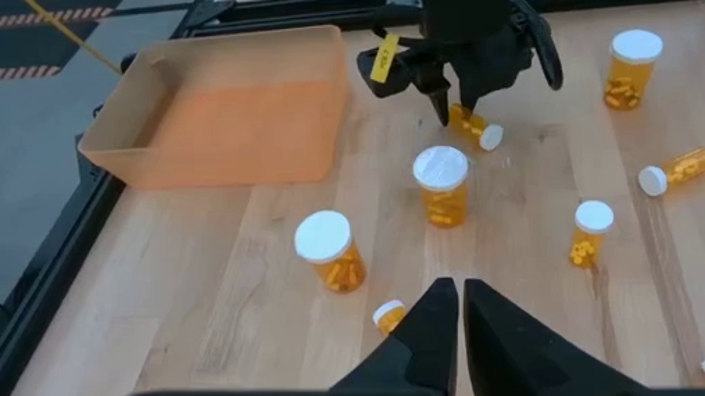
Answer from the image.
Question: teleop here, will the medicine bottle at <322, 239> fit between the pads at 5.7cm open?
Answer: Yes

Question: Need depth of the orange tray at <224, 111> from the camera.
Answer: 55.2cm

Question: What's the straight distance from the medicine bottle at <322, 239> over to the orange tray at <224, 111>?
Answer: 30.6cm

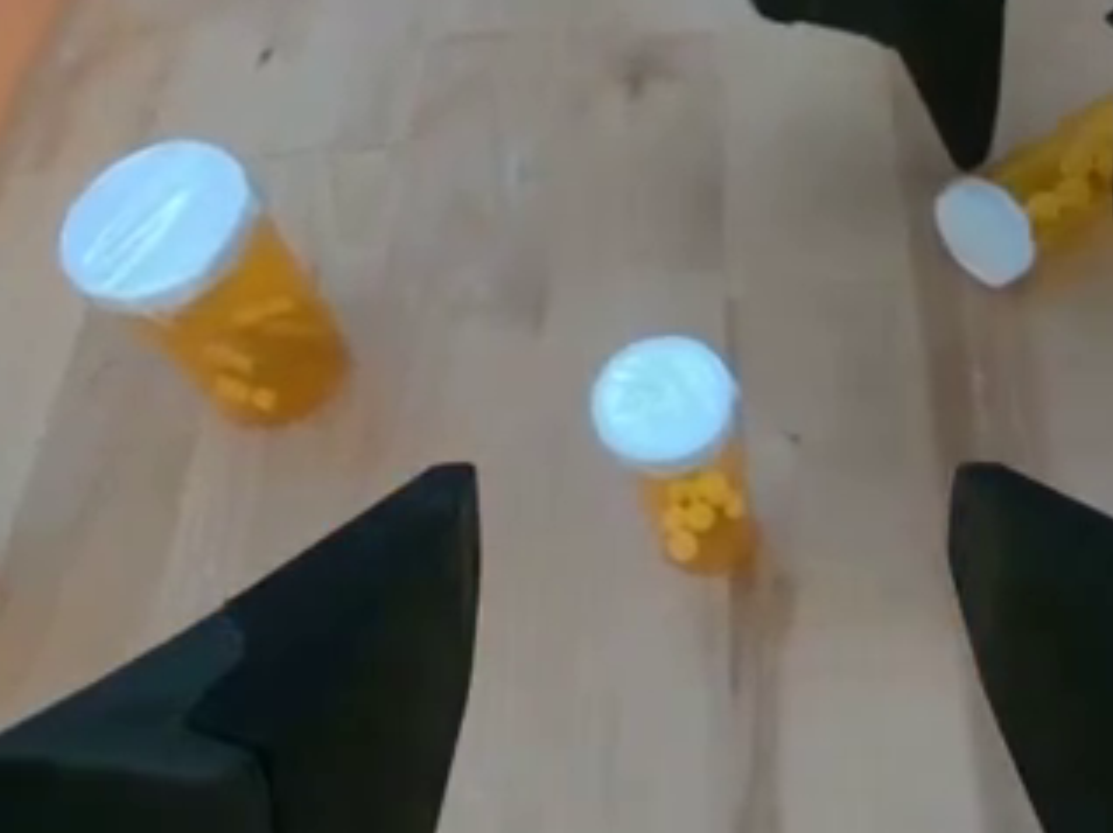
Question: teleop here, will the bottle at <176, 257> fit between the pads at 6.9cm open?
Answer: Yes

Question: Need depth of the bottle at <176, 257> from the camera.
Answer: 24.4cm

